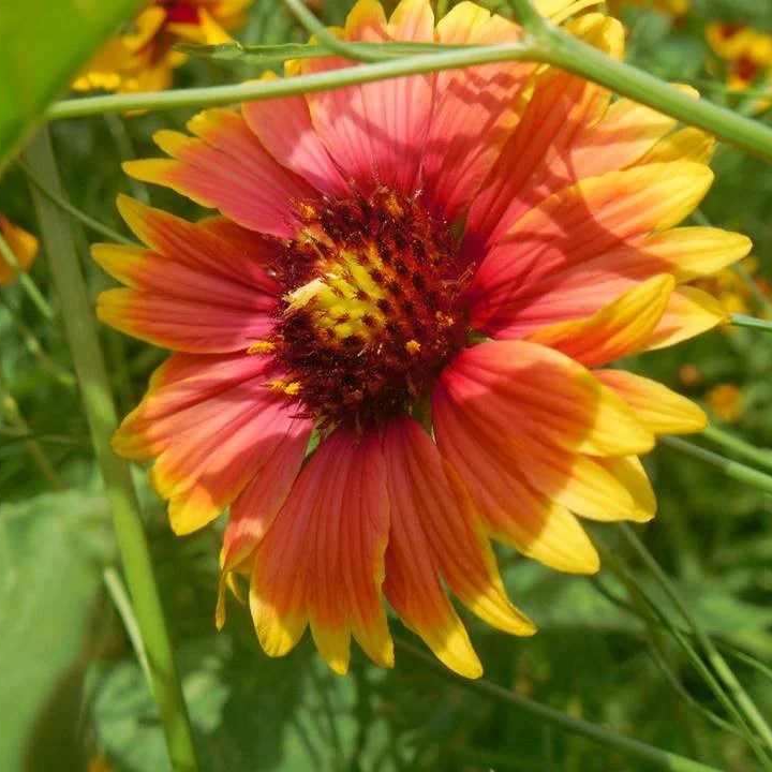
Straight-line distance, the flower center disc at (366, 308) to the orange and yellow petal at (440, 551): 1.2in.
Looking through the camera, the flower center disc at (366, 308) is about 6.0in away.
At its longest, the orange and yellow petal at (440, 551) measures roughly 1.0in.
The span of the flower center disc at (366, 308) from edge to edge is 0.8in.
